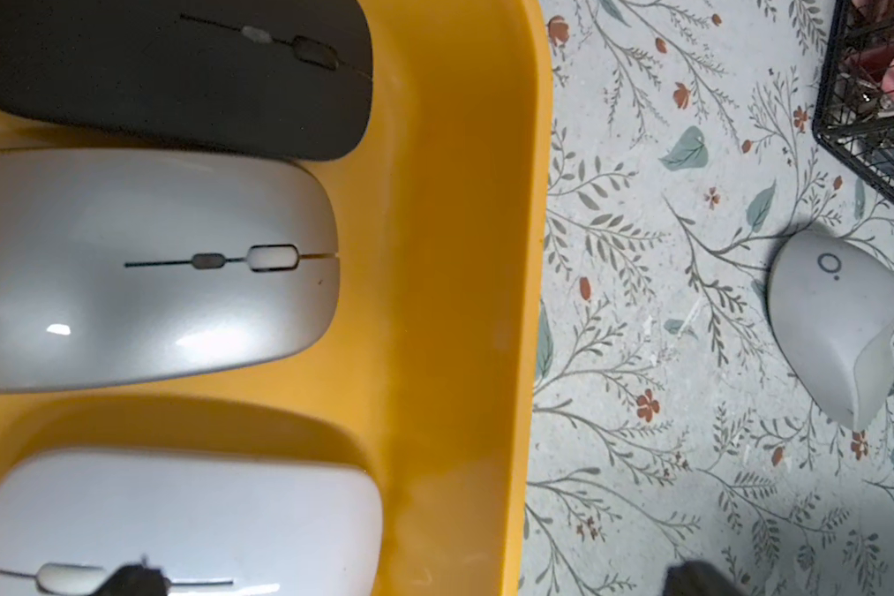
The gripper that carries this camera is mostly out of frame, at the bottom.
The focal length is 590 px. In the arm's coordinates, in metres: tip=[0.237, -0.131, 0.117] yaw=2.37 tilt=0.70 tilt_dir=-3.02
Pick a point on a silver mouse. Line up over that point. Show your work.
Silver mouse: at (109, 267)
Where the gripper would land: (273, 467)
Offset right in the picture ≈ -0.042 m
Offset up in the picture ≈ 0.051 m
Picture right, in the arm's axes = (cos(yaw), sin(yaw)) = (cos(2.37), sin(2.37)) = (-0.717, 0.697)
Picture up, in the arm's axes = (-sin(yaw), cos(yaw)) = (-0.697, -0.717)
Move = offset right * picture right + offset up * picture up = -0.042 * (-0.717, 0.697) + 0.051 * (-0.697, -0.717) = (-0.005, -0.066) m
New position = tip + move = (0.237, -0.131) + (-0.005, -0.066) = (0.232, -0.197) m
Length of the move = sqrt((-0.005)^2 + (-0.066)^2) = 0.066 m
Lined up to begin with (within 0.02 m)? 0.066 >= 0.02, so no
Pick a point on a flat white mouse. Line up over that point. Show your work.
Flat white mouse: at (202, 534)
Where the gripper would land: (273, 467)
Offset right in the picture ≈ -0.019 m
Offset up in the picture ≈ -0.012 m
Picture right, in the arm's axes = (cos(yaw), sin(yaw)) = (cos(2.37), sin(2.37)) = (-0.717, 0.697)
Picture up, in the arm's axes = (-sin(yaw), cos(yaw)) = (-0.697, -0.717)
Move = offset right * picture right + offset up * picture up = -0.019 * (-0.717, 0.697) + (-0.012) * (-0.697, -0.717) = (0.022, -0.005) m
New position = tip + move = (0.237, -0.131) + (0.022, -0.005) = (0.259, -0.136) m
Length of the move = sqrt(0.022^2 + (-0.005)^2) = 0.023 m
Lined up to begin with (within 0.02 m)? 0.023 >= 0.02, so no
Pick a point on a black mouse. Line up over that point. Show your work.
Black mouse: at (154, 20)
Where the gripper would land: (273, 467)
Offset right in the picture ≈ -0.032 m
Offset up in the picture ≈ 0.111 m
Picture right, in the arm's axes = (cos(yaw), sin(yaw)) = (cos(2.37), sin(2.37)) = (-0.717, 0.697)
Picture up, in the arm's axes = (-sin(yaw), cos(yaw)) = (-0.697, -0.717)
Move = offset right * picture right + offset up * picture up = -0.032 * (-0.717, 0.697) + 0.111 * (-0.697, -0.717) = (-0.054, -0.102) m
New position = tip + move = (0.237, -0.131) + (-0.054, -0.102) = (0.183, -0.233) m
Length of the move = sqrt((-0.054)^2 + (-0.102)^2) = 0.115 m
Lined up to begin with (within 0.02 m)? 0.115 >= 0.02, so no
